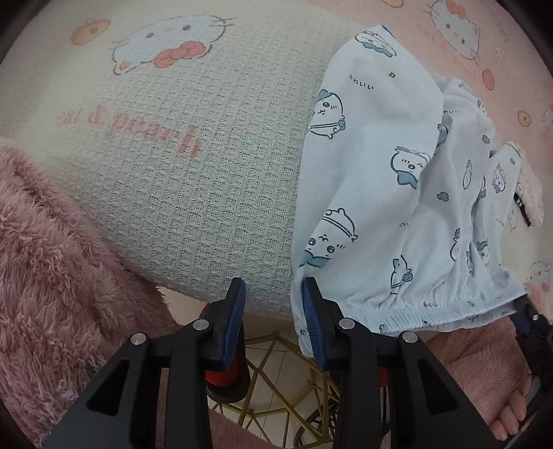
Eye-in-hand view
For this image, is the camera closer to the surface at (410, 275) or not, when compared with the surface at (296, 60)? Yep
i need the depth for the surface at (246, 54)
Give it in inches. ~6.1 inches
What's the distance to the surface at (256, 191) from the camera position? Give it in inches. ~5.7 inches
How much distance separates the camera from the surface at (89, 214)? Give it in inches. ~4.9 inches
